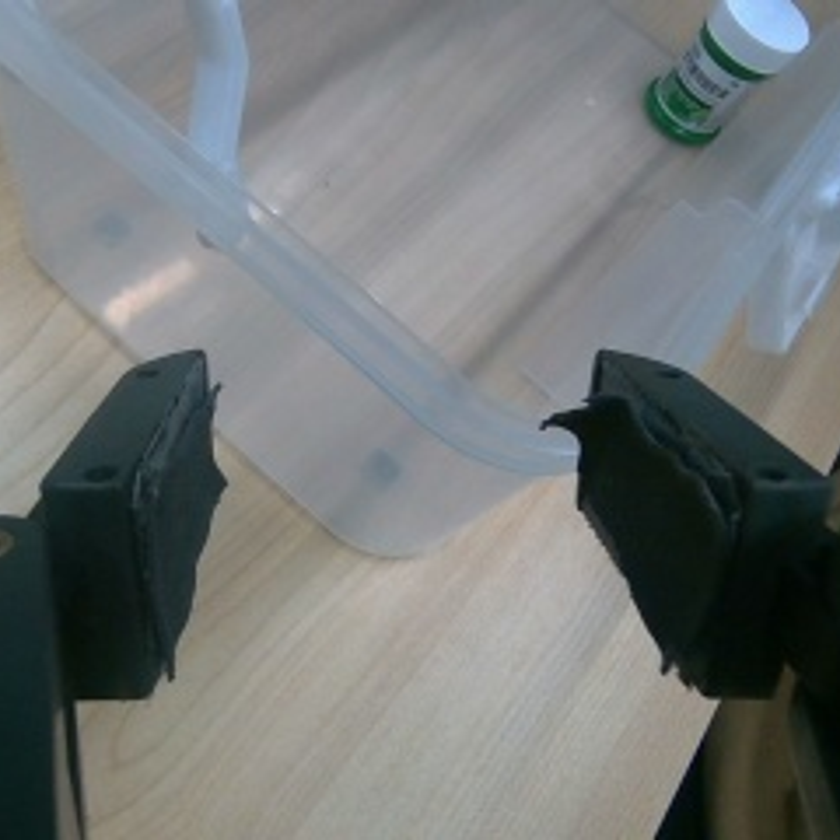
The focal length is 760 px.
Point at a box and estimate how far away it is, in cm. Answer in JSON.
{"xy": [425, 222], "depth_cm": 28.9}
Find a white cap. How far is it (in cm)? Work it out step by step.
Position in the image: (761, 40)
Edge pixels: (715, 36), (806, 36)
Size in pixels = 806 − 715 = 91 px
Real size ≈ 3.6 cm
Depth = focal length × real size / size in pixels = 760 × 3.6 / 91 = 30.1 cm
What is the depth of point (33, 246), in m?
0.23
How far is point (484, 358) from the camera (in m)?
0.27
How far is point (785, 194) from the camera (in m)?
0.20
